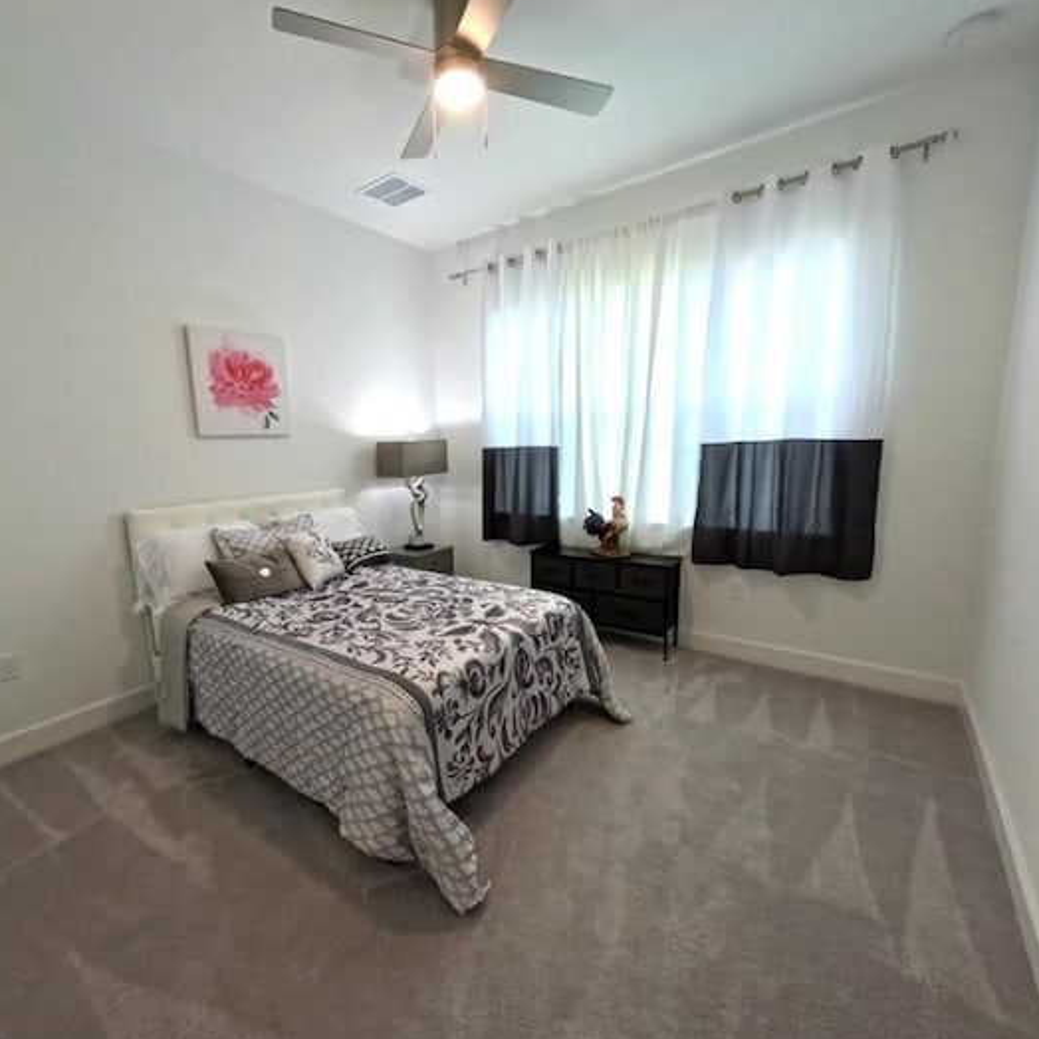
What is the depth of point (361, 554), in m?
3.072
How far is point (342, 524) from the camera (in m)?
3.290
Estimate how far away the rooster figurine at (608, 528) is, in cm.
325.0
